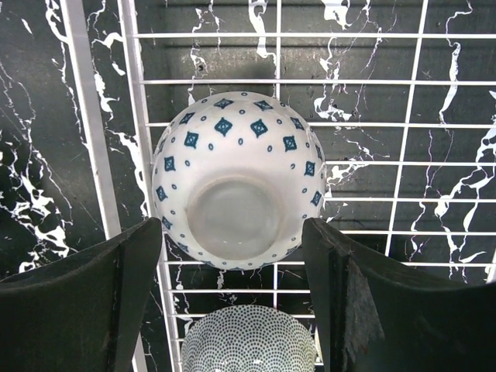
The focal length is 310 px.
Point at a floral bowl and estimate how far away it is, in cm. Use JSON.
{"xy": [238, 176], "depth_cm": 15.0}
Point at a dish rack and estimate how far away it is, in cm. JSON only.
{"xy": [167, 269], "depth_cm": 23.4}
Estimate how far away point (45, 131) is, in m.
0.244
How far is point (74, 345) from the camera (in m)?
0.071
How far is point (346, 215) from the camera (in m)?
0.266
